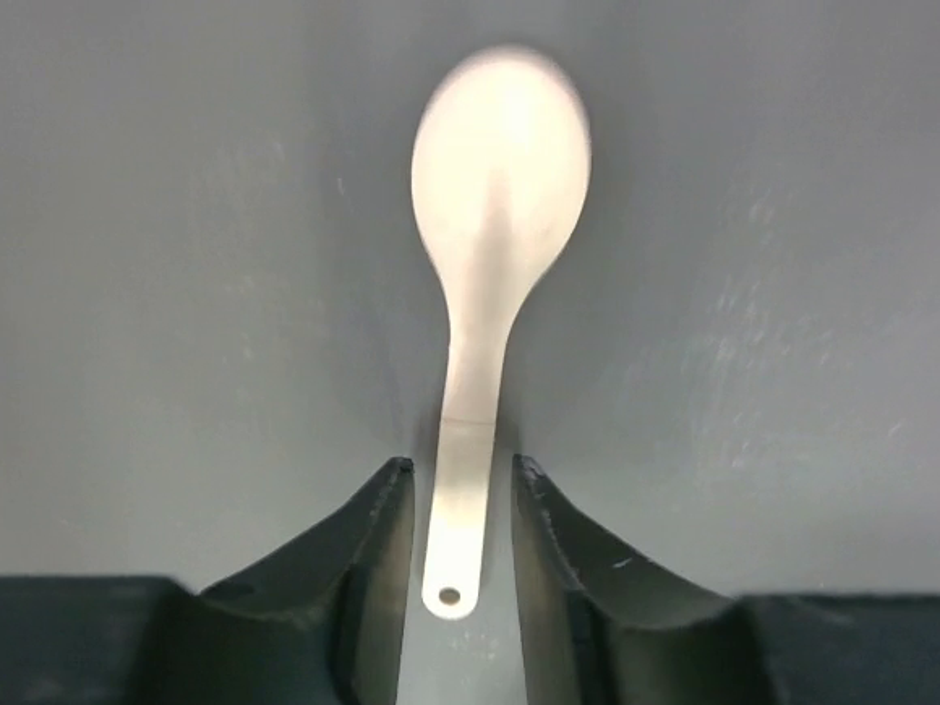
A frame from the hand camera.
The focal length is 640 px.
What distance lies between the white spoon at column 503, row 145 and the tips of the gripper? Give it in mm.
73
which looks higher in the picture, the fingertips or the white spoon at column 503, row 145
the white spoon at column 503, row 145
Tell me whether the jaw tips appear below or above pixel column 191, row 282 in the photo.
below
